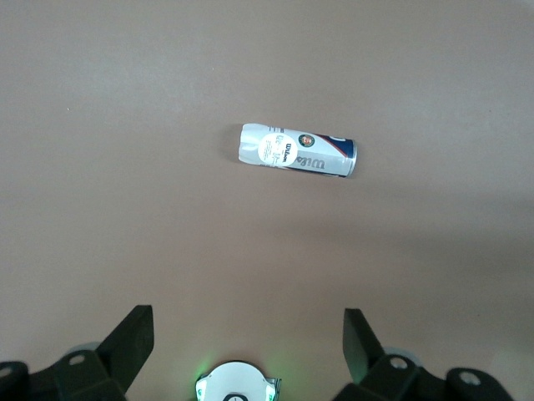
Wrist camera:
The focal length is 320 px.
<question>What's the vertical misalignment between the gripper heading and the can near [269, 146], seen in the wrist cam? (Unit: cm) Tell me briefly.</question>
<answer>12.8 cm up in the tool frame.</answer>
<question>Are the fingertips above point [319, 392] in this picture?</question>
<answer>Yes.</answer>
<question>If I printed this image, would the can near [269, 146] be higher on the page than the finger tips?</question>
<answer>Yes.</answer>
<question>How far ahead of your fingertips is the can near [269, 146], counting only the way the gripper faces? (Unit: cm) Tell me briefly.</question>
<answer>42.6 cm in the pointing direction.</answer>
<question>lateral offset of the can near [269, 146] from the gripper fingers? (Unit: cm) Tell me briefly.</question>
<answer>Probably 1.0 cm to the right.</answer>
